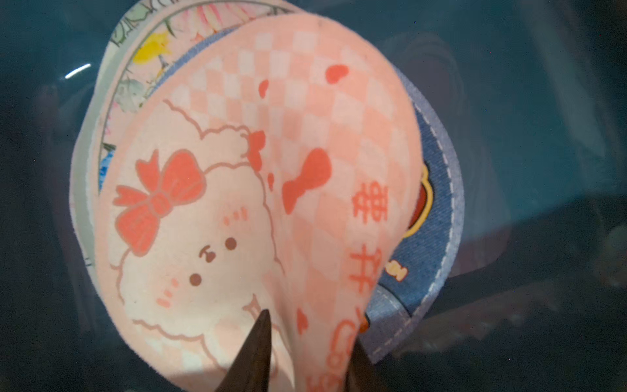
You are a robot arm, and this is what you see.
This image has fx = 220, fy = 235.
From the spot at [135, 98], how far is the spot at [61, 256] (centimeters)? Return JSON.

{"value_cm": 9.9}

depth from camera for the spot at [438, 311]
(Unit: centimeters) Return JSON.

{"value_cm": 12.5}

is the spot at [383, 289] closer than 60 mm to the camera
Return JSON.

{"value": false}

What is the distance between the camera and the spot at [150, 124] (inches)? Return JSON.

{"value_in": 4.4}

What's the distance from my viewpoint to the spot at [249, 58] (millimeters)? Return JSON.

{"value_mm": 104}

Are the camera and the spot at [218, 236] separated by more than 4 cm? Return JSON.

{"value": true}

